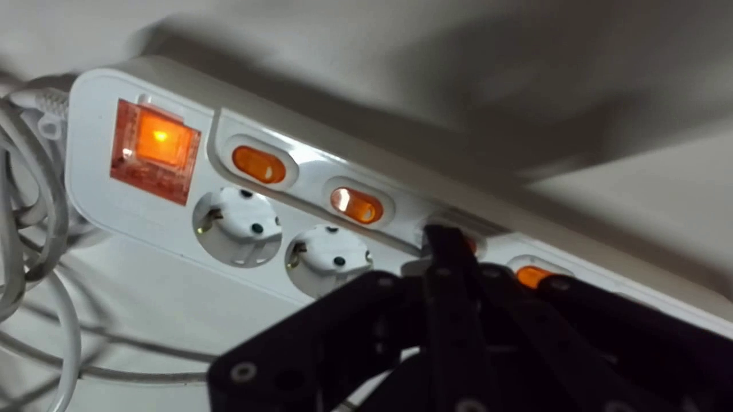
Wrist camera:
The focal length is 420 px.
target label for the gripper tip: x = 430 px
How far off is the spot at pixel x=450, y=272 from whoever took this picture? -> 128 millimeters
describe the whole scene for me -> a white power strip lies diagonally across a pale surface, with a glowing orange switch at its left end and a row of smaller orange switches along its upper side. two empty round sockets are visible, and a black gripper reaches in from the bottom, covering part of the strip. pale cords are bundled on the left.
Checking: how far is the spot at pixel x=542, y=127 from my camera right now? -> 190 millimeters
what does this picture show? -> a black gripper reaching over a white power strip with orange switches and round sockets.
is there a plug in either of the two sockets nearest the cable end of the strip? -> no, both are empty
Are the camera and the lit main switch at x=157, y=143 more than 98 millimeters apart? -> Yes
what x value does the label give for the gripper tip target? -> 430 px
